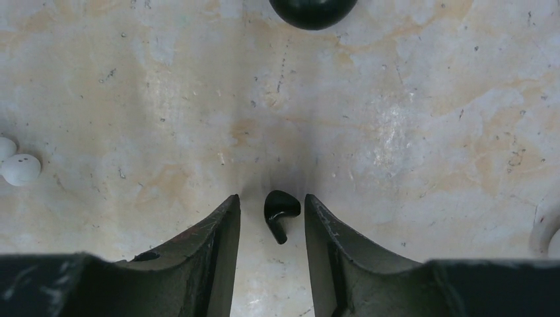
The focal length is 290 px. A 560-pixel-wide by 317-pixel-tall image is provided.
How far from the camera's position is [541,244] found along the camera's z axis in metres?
0.147

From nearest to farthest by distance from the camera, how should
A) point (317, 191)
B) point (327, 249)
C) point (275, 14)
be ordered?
point (327, 249) < point (275, 14) < point (317, 191)

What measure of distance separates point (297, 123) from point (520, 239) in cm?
13.1

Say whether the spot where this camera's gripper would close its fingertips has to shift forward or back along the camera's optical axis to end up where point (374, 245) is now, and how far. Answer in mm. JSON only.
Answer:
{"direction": "back", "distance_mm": 65}

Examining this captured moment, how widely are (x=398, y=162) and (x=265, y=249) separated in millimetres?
86

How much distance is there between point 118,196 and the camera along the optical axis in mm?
160

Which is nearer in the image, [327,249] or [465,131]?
[327,249]

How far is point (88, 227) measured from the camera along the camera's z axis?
167 mm

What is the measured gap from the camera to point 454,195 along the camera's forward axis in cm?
14.4

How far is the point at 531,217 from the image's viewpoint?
0.144m

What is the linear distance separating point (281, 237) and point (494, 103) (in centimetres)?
12.3

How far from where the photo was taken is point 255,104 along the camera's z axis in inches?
5.53

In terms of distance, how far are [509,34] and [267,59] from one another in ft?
0.352

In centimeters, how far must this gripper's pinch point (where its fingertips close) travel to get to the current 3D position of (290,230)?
2.2

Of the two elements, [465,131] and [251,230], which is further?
[251,230]

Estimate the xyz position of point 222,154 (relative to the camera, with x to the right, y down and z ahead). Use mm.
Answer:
(-30, -3, 149)

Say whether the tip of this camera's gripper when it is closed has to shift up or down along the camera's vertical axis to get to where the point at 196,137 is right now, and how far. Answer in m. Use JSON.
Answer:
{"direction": "up", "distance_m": 0.033}

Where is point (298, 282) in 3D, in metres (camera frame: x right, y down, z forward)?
(0.010, 0.071, 0.165)

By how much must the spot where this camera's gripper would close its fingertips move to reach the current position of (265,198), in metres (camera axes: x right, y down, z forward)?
(-0.004, 0.000, 0.004)

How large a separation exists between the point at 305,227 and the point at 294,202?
15 millimetres

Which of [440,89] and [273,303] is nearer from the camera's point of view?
[440,89]

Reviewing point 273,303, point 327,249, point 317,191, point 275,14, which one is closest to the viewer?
point 327,249

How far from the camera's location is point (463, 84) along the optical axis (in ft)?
0.427

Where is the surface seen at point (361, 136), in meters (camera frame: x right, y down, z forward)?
(0.040, -0.012, 0.140)

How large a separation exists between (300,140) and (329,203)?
1.46 inches

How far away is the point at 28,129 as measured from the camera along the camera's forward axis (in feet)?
0.505

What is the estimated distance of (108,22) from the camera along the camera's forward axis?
136 mm
